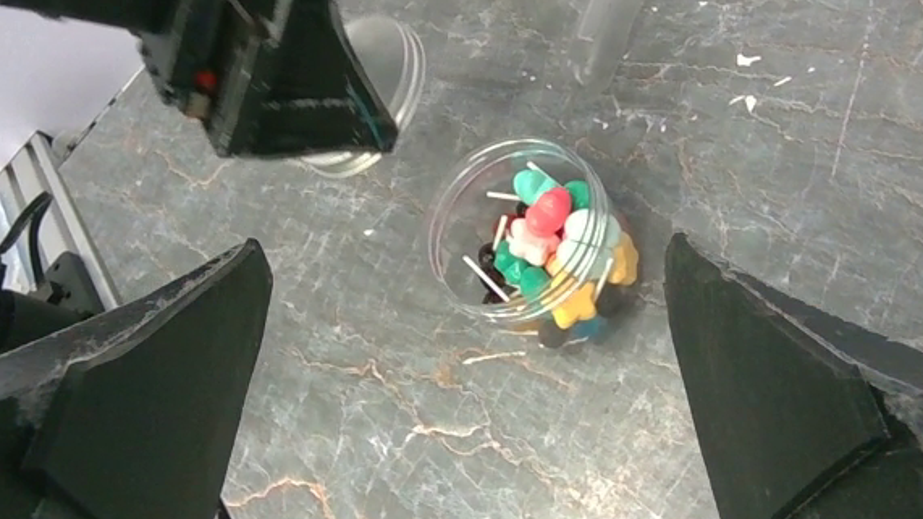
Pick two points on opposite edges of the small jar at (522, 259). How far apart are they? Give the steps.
Actual size ≈ 8.3 cm
Edges: (497, 323), (566, 149)
Size in the image = √((566 − 497)² + (323 − 149)²) = 187 px
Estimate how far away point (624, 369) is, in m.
0.30
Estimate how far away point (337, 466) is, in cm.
35.1
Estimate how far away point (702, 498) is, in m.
0.27
